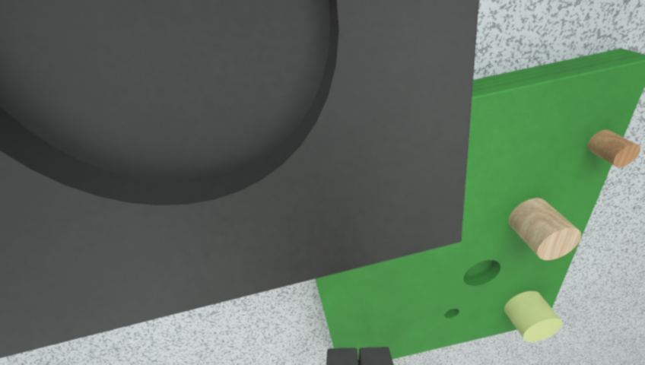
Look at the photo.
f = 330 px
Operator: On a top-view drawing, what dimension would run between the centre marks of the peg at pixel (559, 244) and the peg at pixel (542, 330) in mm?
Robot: Approx. 74 millimetres
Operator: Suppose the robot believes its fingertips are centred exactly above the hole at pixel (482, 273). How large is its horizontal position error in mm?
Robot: Approx. 81 millimetres
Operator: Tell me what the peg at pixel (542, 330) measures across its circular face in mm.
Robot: Approx. 21 millimetres
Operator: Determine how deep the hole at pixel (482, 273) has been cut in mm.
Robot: Approx. 7 millimetres
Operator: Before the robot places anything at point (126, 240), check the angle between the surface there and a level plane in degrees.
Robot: Approx. 0 deg
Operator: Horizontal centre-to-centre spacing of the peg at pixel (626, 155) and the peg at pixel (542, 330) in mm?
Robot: Approx. 106 millimetres
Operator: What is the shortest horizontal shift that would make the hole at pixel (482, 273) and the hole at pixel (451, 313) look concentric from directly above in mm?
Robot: Approx. 34 millimetres
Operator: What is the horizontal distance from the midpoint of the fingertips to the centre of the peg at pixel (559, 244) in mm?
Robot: Approx. 90 millimetres
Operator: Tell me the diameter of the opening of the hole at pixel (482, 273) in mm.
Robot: Approx. 20 millimetres
